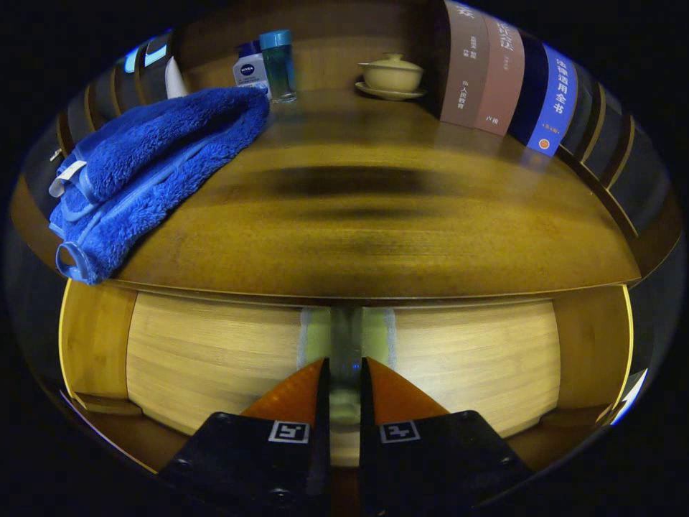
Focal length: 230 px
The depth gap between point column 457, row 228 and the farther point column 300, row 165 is 2.9 cm.
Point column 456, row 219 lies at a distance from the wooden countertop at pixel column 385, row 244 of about 3.9 cm.
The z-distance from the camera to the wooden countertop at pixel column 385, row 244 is 9.0 cm.
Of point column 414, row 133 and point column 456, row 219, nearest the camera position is point column 456, row 219.
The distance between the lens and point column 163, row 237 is 9.7 cm.
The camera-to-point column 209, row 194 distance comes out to 11.4 cm.
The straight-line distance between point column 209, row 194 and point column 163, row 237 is 3.8 cm.
